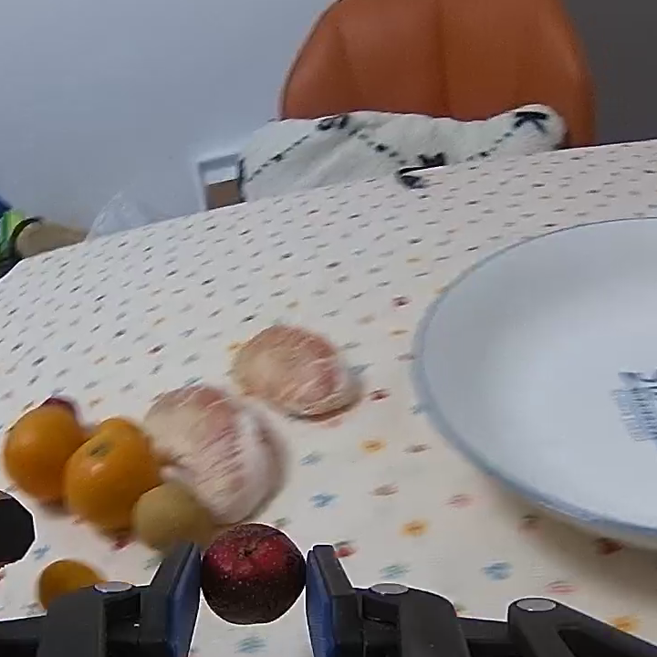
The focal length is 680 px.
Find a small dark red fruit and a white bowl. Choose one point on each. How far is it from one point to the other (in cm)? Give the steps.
Small dark red fruit: at (252, 573), depth ~ 12.8 cm
White bowl: at (547, 303), depth ~ 28.3 cm
Gap across the image ~ 15.0 cm
Depth gap = 28.3 - 12.8 = 15.5 cm
Total distance = sqrt(gap across the image**2 + depth gap**2) = sqrt(15.0**2 + 15.5**2) = 21.6 cm
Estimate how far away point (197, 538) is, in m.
0.239
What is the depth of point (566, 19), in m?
0.741
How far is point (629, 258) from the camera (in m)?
0.282
